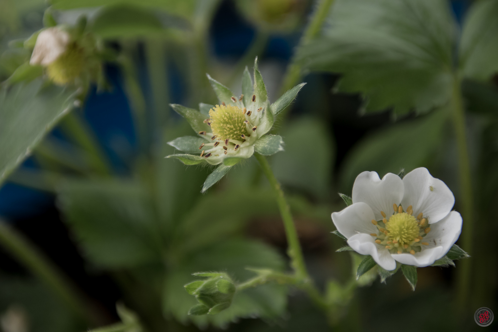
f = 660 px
Quick one: is the open white flower located at <397, 223> under 4 centimetres wide? Yes
